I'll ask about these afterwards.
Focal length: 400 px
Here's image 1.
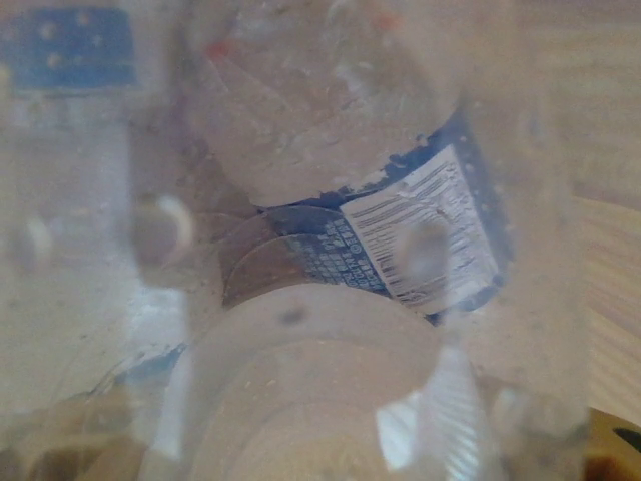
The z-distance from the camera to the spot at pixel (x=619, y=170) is six inches.
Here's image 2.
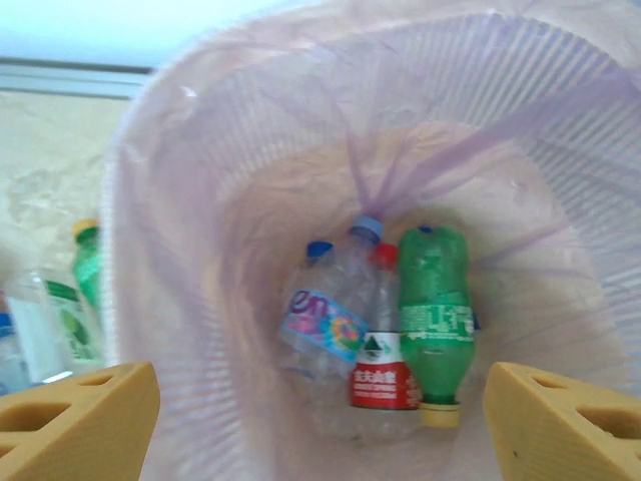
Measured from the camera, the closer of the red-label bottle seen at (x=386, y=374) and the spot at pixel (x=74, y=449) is the spot at pixel (x=74, y=449).
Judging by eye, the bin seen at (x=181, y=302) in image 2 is seven inches from the camera.
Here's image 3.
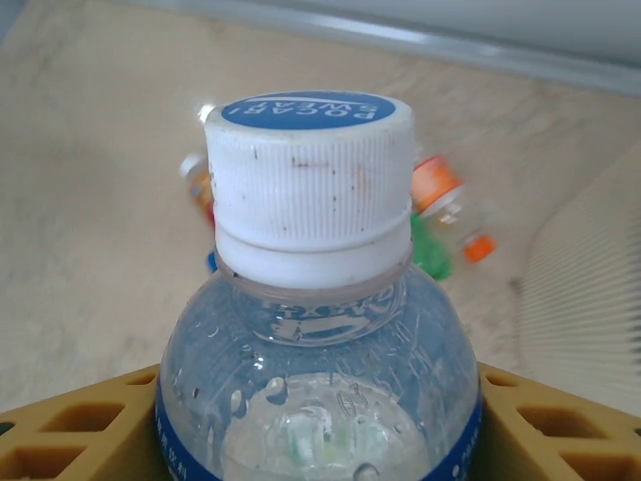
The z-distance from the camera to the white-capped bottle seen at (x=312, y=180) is two inches.
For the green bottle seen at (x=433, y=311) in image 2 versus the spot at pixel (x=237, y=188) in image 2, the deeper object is the green bottle seen at (x=433, y=311) in image 2.
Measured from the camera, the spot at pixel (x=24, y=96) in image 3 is twenty-two inches away.
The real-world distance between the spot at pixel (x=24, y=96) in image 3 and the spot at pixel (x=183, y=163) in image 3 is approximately twelve inches.
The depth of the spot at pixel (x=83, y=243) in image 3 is nineteen inches.
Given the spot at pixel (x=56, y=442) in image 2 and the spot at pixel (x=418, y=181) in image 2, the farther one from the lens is the spot at pixel (x=418, y=181) in image 2.
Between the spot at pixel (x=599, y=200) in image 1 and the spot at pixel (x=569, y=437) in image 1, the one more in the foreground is the spot at pixel (x=569, y=437) in image 1.
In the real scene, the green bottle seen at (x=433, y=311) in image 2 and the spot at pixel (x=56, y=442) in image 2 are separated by eleven inches, point to point.
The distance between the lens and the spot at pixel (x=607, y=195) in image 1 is six inches.
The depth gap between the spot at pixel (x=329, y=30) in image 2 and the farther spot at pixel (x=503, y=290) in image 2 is six inches.
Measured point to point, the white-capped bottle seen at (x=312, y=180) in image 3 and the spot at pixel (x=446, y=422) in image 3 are two inches apart.
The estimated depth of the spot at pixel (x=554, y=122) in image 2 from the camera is nine inches.
